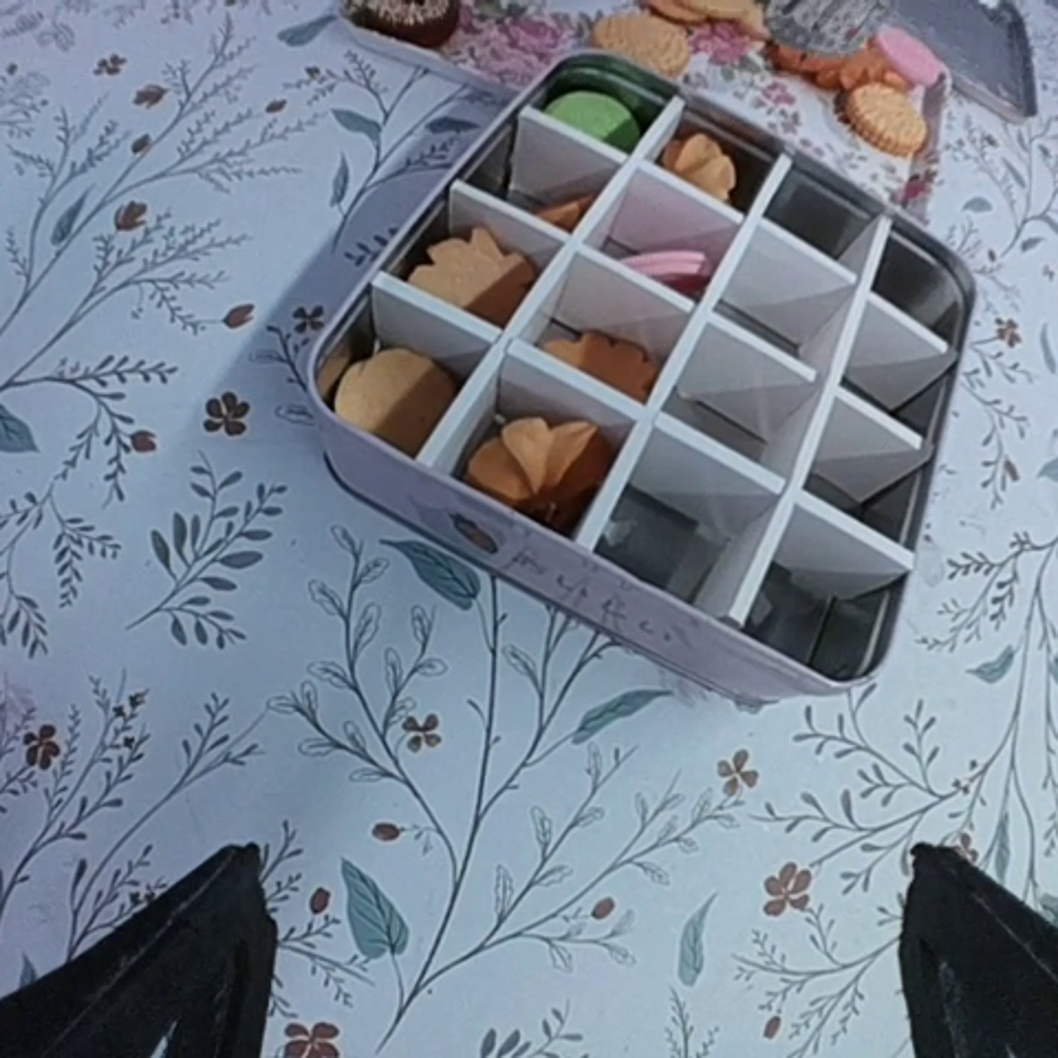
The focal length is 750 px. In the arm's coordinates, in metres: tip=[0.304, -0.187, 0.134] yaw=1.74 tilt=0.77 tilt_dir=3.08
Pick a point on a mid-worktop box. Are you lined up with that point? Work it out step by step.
Mid-worktop box: pixel (843, 358)
Spot straight below the gripper: (494, 811)
Gap right in the image ~ 0.102 m
Gap up in the image ~ 0.138 m
Image right, in the arm's axes = (cos(yaw), sin(yaw)) = (cos(1.74), sin(1.74)) = (-0.168, 0.986)
Image up, in the arm's axes = (-sin(yaw), cos(yaw)) = (-0.986, -0.168)
Move = gap right * image right + gap up * image up = 0.102 * (-0.168, 0.986) + 0.138 * (-0.986, -0.168) = (-0.153, 0.077) m
Target = tip + move = (0.304, -0.187) + (-0.153, 0.077) = (0.151, -0.110) m
Distance to move = sqrt((-0.153)**2 + 0.077**2) = 0.171 m
Lined up (within 0.02 m)? 0.171 >= 0.02, so no
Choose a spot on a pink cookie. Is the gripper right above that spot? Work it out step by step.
Pink cookie: pixel (686, 270)
Spot straight below the gripper: (494, 811)
Gap right in the image ~ 0.053 m
Gap up in the image ~ 0.167 m
Image right, in the arm's axes = (cos(yaw), sin(yaw)) = (cos(1.74), sin(1.74)) = (-0.168, 0.986)
Image up, in the arm's axes = (-sin(yaw), cos(yaw)) = (-0.986, -0.168)
Move = gap right * image right + gap up * image up = 0.053 * (-0.168, 0.986) + 0.167 * (-0.986, -0.168) = (-0.174, 0.024) m
Target = tip + move = (0.304, -0.187) + (-0.174, 0.024) = (0.130, -0.163) m
Distance to move = sqrt((-0.174)**2 + 0.024**2) = 0.176 m
Lined up (within 0.02 m)? 0.176 >= 0.02, so no
